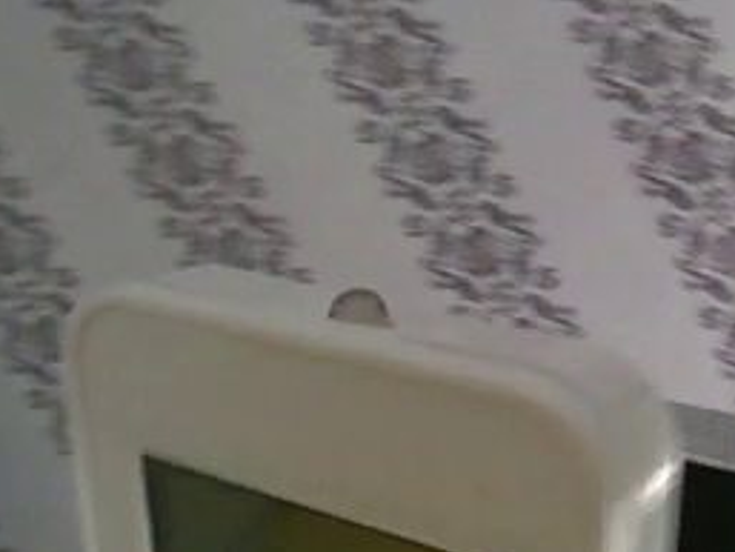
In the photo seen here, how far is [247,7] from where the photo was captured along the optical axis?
654 millimetres

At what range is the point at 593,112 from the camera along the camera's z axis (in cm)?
62.3

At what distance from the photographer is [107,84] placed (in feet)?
2.243

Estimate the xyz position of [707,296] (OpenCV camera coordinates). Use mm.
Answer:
(197, 11, 632)

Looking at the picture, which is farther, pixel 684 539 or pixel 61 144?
pixel 61 144

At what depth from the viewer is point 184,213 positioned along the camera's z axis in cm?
69.2

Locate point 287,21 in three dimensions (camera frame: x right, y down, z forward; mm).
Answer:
(-42, -141, 651)

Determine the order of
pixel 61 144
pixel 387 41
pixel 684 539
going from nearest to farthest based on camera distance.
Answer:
pixel 684 539 < pixel 387 41 < pixel 61 144

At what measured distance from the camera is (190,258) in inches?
27.46

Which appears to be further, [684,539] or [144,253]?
[144,253]

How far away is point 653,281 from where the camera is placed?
63.8cm

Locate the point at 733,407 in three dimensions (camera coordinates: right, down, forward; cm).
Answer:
(21.7, 7.8, 64.5)

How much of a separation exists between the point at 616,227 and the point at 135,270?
0.288 metres

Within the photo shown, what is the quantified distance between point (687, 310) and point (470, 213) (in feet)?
0.454

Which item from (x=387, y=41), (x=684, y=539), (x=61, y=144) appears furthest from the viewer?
(x=61, y=144)

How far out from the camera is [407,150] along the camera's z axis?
0.652 meters

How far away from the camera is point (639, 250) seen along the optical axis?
63.6 centimetres

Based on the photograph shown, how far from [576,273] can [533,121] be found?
9.1cm

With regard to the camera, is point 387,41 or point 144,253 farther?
point 144,253

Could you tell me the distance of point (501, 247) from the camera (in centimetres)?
65.3

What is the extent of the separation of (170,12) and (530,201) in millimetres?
228

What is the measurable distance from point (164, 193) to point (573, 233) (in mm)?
241

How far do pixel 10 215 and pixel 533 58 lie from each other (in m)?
0.326
